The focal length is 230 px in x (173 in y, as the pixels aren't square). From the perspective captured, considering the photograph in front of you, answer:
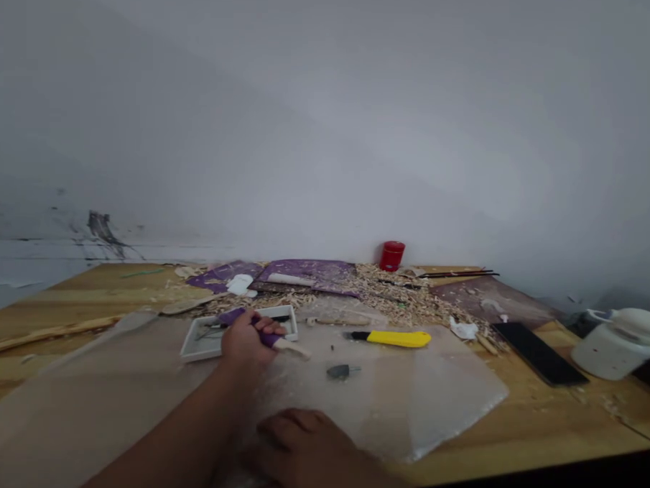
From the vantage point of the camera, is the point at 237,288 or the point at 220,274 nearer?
the point at 237,288

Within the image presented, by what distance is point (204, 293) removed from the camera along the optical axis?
0.62m

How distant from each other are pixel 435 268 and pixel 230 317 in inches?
25.84

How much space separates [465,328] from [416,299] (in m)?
0.14

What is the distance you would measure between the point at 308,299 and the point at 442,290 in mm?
383

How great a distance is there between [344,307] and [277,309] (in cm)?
14.9

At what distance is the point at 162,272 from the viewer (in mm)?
730

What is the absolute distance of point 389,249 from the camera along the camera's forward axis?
693 millimetres

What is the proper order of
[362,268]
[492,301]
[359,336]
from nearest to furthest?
[359,336] → [492,301] → [362,268]

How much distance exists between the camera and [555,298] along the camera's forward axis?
93.7 centimetres

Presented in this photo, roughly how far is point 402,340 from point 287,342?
22.7 centimetres

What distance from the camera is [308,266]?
72.2 centimetres

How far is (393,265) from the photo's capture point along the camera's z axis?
709 mm

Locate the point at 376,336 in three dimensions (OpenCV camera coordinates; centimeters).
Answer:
(10.4, 24.3, 42.8)

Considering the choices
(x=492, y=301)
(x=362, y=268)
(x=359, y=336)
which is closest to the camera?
(x=359, y=336)

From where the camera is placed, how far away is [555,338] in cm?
40.8

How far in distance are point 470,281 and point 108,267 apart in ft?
3.55

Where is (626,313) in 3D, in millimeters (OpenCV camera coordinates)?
(501, 155, 290)

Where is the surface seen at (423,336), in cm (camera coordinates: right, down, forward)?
(19.7, 24.6, 41.7)

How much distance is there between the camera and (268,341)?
34.1 centimetres

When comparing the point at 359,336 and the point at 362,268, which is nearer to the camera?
the point at 359,336

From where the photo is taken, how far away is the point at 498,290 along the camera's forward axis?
608mm

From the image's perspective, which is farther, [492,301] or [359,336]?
[492,301]
